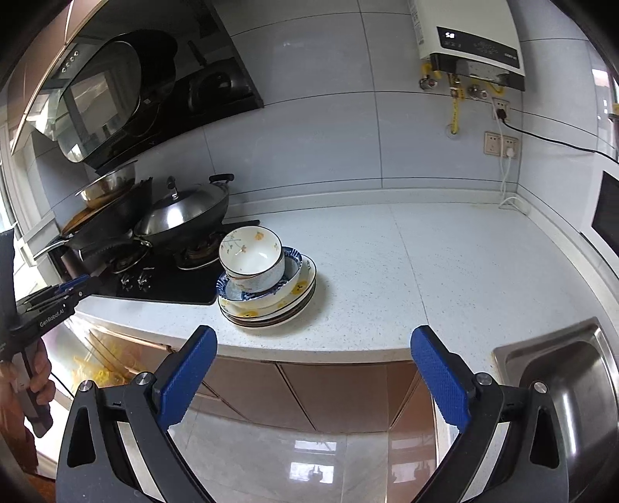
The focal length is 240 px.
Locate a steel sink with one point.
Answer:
(573,383)

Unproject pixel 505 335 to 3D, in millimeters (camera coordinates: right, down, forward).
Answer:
(325, 124, 280)

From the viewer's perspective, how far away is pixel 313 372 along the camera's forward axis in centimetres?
40.8

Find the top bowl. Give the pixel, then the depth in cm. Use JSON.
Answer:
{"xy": [252, 255], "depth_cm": 42.6}

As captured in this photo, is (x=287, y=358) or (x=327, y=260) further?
(x=327, y=260)

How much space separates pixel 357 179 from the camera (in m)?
0.73

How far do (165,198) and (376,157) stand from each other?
639 millimetres

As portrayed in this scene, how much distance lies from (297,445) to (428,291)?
850 mm

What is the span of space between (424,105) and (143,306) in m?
0.97

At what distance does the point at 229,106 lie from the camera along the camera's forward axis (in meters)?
0.56

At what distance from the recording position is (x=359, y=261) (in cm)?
51.6

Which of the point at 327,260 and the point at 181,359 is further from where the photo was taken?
the point at 327,260

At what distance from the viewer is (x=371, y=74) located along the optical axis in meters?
0.52

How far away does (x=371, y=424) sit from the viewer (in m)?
0.64

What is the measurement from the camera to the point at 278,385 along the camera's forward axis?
47.7 cm

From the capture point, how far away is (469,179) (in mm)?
663

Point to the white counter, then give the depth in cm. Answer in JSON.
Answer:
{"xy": [445, 263], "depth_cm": 46.3}

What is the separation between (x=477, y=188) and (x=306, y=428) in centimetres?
109.7

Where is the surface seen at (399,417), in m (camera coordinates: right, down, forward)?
(0.263, 0.464, 0.552)
